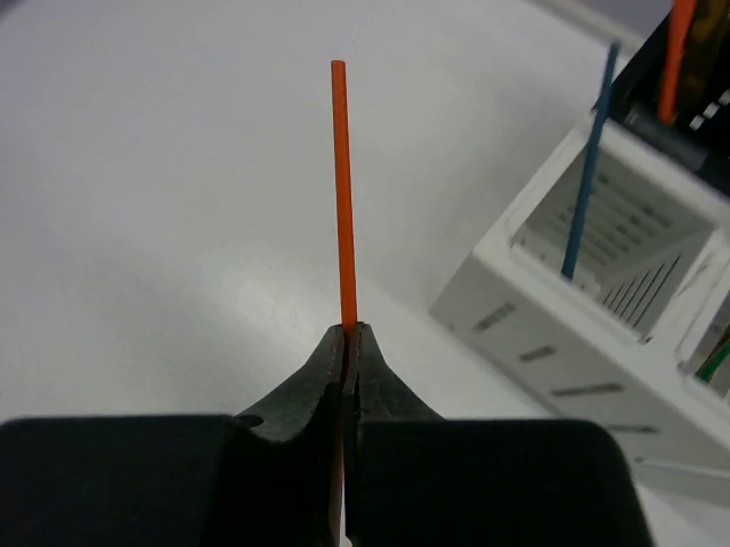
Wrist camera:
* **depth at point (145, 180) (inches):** 13.9
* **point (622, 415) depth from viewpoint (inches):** 9.6
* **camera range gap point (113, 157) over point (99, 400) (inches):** 2.1
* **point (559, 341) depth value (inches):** 8.9
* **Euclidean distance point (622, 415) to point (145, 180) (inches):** 14.4
